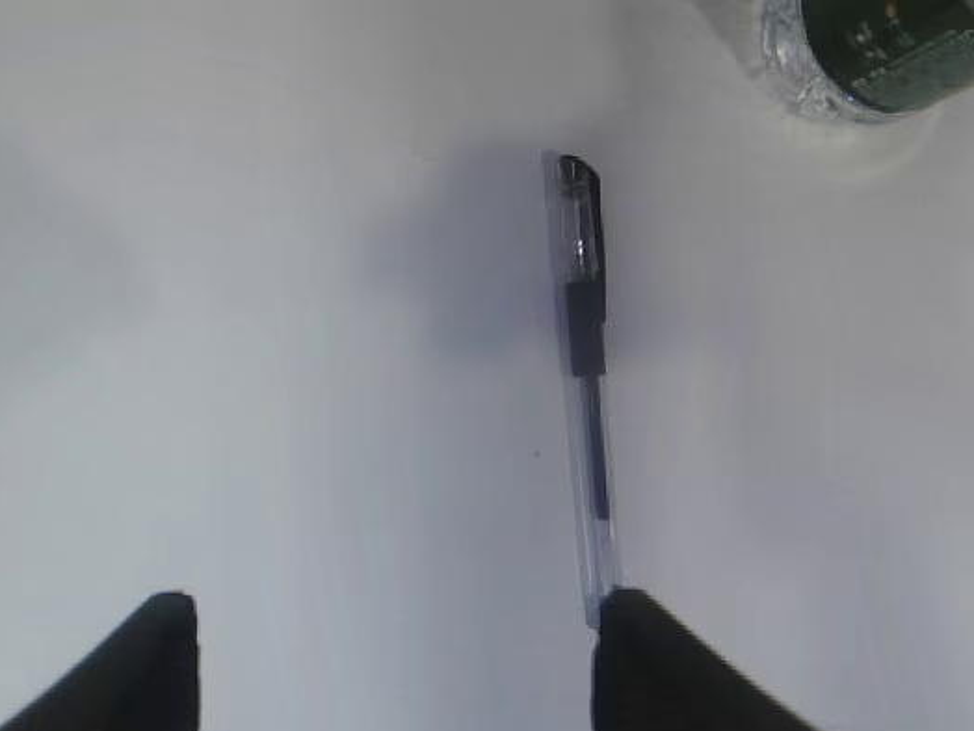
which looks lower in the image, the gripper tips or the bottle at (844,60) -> The gripper tips.
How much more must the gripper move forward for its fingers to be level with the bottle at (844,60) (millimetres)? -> 178 mm.
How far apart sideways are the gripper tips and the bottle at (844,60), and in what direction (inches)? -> 5.0 in to the right.
